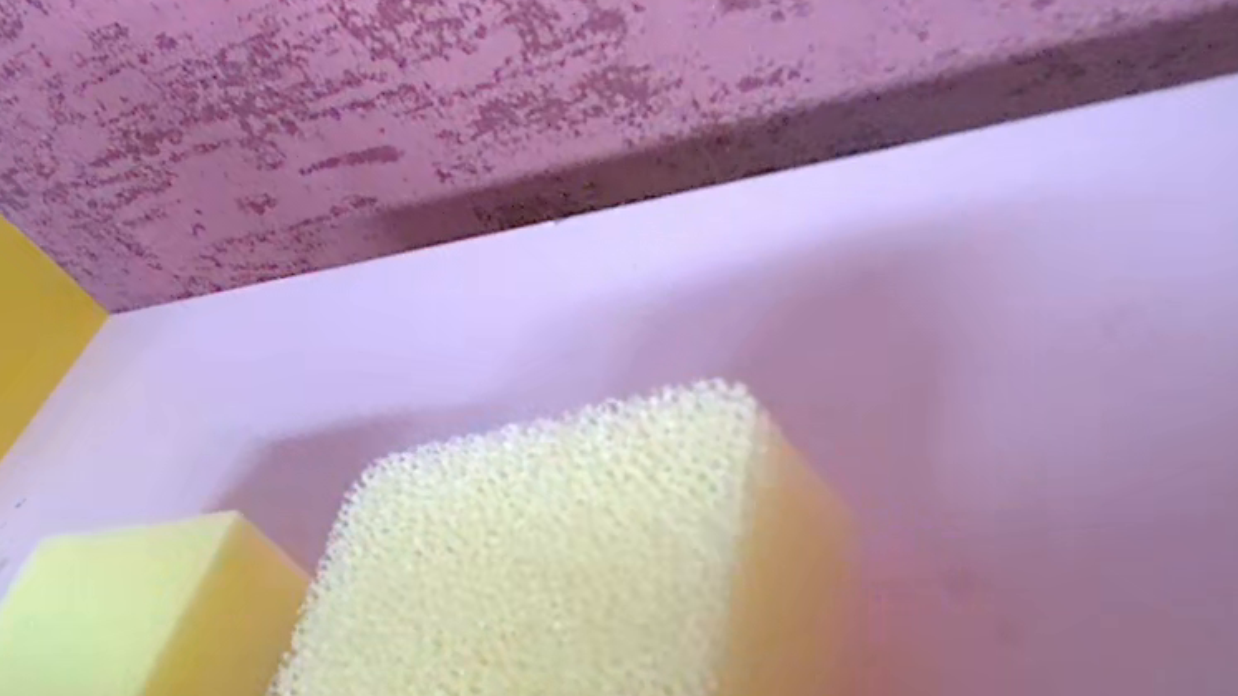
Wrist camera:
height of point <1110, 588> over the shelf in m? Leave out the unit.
0.00
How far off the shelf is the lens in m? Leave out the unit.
0.12
